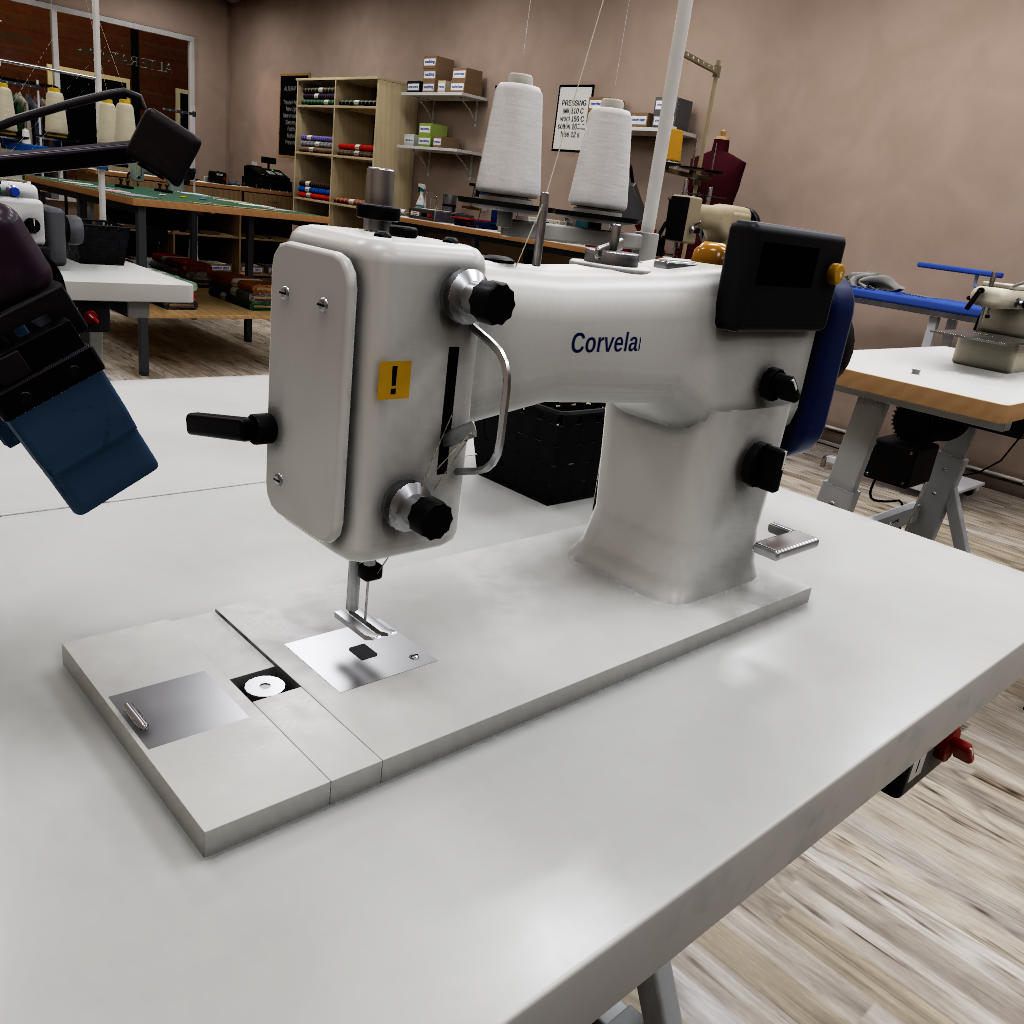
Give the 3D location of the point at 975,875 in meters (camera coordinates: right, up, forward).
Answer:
(0.868, -0.681, 1.608)

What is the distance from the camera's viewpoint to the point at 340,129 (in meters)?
7.60

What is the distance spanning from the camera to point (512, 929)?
0.34 meters

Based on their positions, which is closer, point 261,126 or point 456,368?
point 456,368

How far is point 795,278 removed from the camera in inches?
22.22

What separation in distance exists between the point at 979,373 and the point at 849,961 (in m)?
1.60

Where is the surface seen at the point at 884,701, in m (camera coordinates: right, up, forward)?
(0.238, -0.121, 0.549)

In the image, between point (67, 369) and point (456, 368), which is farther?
point (456, 368)

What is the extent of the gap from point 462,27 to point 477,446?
7.03m

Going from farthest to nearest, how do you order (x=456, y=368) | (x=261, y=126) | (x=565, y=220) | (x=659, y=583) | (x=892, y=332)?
(x=261, y=126), (x=565, y=220), (x=892, y=332), (x=659, y=583), (x=456, y=368)

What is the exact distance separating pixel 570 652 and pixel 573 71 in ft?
20.97

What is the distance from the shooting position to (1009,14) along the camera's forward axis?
408.8 cm

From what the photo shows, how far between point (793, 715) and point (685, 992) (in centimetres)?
97.2

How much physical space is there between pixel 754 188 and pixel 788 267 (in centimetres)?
511.7

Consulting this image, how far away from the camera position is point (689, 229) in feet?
9.42

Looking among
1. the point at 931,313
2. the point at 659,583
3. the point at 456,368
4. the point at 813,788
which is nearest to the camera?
the point at 456,368

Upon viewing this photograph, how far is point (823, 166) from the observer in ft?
15.90

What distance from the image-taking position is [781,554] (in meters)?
0.60

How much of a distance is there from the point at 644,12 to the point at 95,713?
6.21m

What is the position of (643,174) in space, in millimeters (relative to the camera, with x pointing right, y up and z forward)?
(880, 2258, 5743)

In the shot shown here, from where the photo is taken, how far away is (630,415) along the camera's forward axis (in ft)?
2.04

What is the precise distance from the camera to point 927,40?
171.79 inches

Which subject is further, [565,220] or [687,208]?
[565,220]
